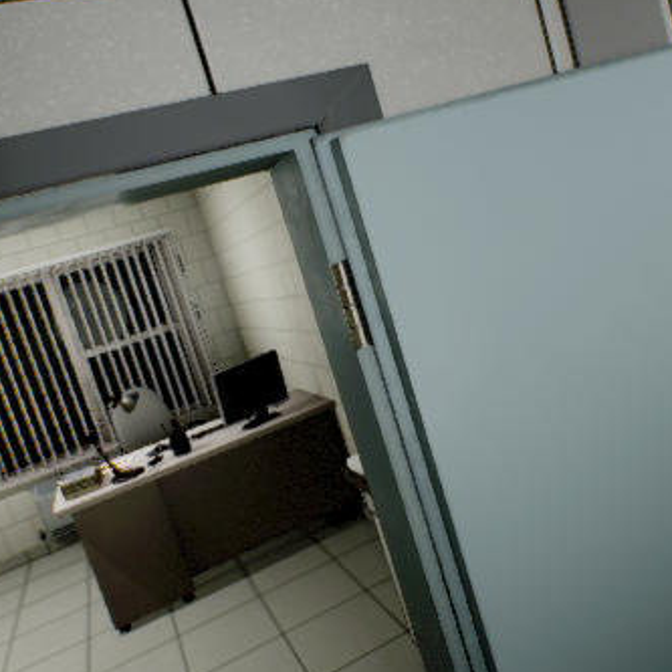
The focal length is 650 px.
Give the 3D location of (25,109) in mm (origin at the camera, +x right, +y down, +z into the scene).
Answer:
(-542, -395, 1125)

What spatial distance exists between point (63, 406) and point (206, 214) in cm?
213

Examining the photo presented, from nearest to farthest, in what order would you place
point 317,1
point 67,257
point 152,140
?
point 152,140 → point 317,1 → point 67,257

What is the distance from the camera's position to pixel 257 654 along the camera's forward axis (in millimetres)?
3301

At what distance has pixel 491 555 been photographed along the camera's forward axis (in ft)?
4.48

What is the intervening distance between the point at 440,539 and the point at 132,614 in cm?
318

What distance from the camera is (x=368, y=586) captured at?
3613 millimetres

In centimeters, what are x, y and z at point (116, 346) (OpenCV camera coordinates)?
(-205, 9, 603)

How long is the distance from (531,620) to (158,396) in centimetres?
453

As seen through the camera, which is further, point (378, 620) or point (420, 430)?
point (378, 620)

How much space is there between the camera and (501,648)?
1.38 m

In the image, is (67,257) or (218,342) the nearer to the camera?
(67,257)

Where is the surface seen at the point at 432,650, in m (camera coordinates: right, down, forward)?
(0.23, 0.75, 1.56)

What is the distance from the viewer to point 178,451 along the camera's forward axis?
4.08 metres

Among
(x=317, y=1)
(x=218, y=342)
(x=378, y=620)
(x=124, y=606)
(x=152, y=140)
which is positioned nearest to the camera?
(x=152, y=140)

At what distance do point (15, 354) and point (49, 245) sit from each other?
3.26 feet

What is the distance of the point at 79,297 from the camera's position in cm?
598

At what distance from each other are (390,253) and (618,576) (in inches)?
35.5

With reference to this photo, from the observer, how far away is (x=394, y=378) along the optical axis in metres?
1.35

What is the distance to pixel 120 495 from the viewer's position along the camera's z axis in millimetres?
3898

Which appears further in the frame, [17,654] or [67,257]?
[67,257]

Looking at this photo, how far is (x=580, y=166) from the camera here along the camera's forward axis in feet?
4.52

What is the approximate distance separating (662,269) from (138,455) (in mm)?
3826
